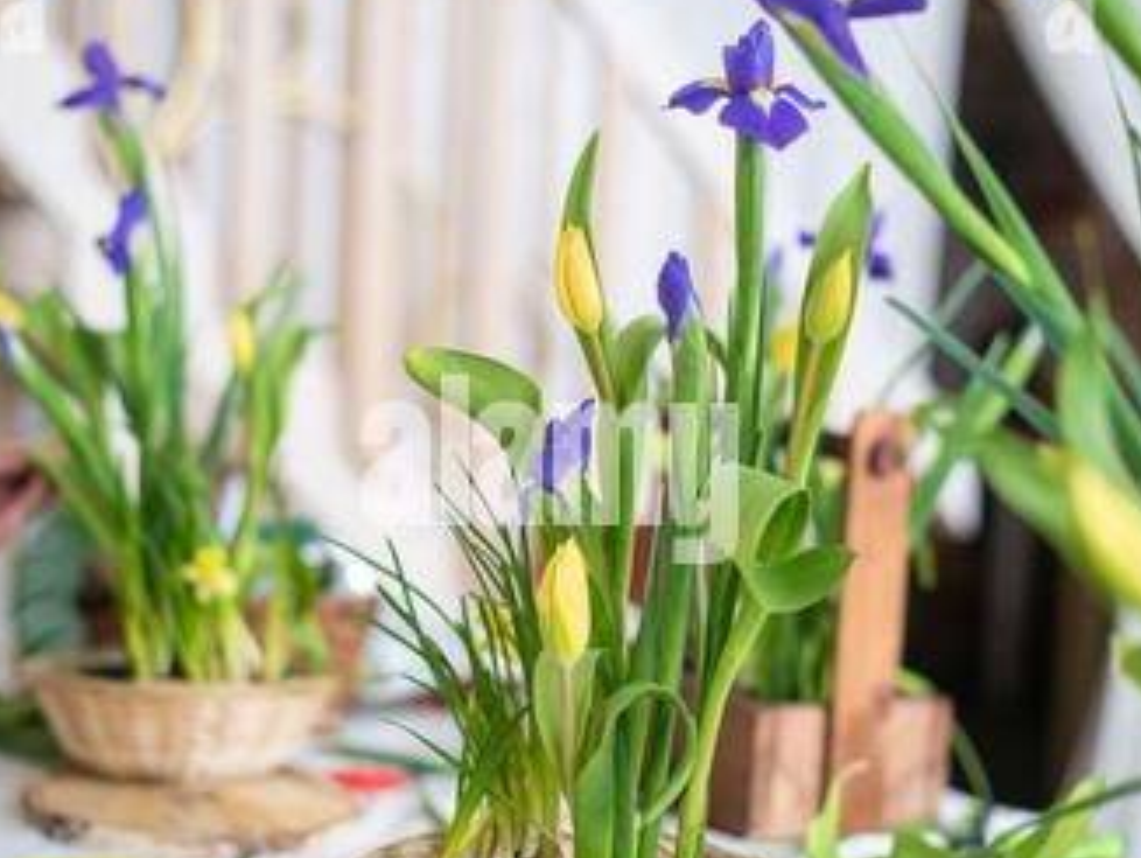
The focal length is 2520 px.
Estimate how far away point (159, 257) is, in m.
1.99
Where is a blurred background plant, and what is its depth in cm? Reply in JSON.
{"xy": [148, 443], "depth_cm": 200.0}
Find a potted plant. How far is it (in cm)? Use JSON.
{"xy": [575, 632], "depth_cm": 131.9}
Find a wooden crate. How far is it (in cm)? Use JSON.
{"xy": [862, 684], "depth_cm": 192.3}
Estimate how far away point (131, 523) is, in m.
2.03
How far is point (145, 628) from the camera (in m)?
2.02
